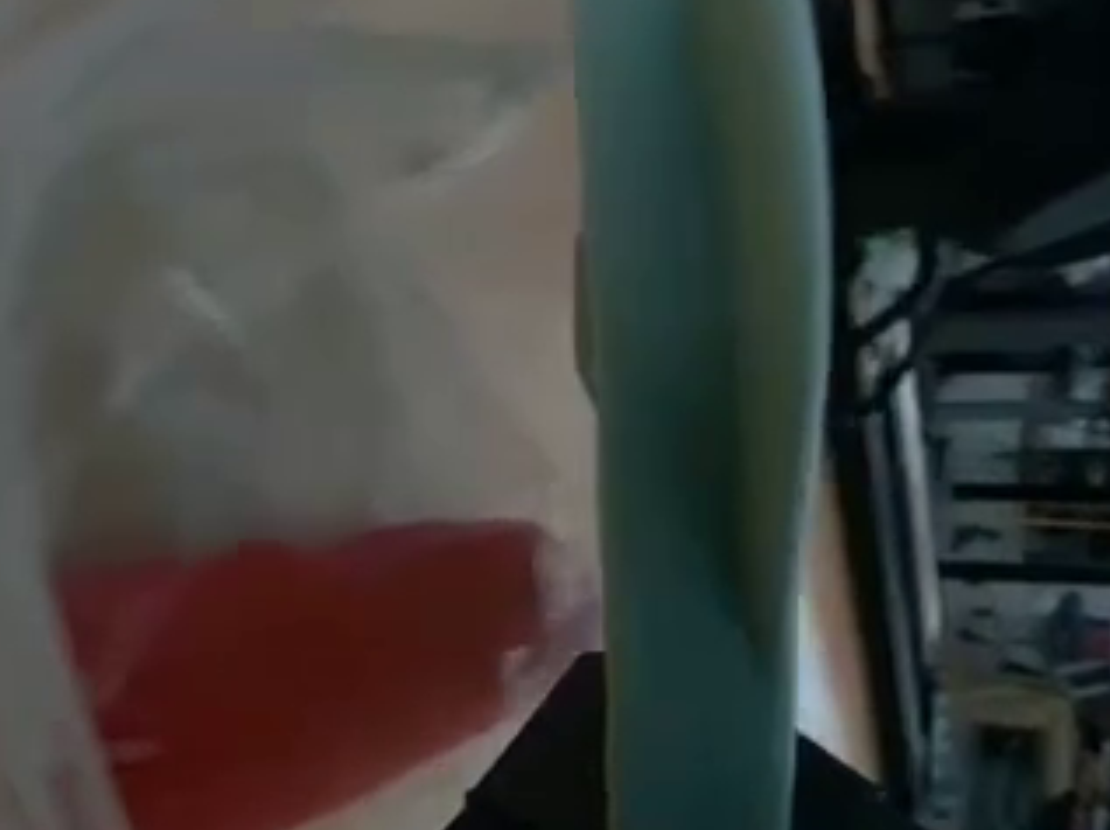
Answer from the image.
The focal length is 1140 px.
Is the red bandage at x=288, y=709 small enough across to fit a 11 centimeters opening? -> yep
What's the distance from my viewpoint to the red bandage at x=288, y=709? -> 186 millimeters
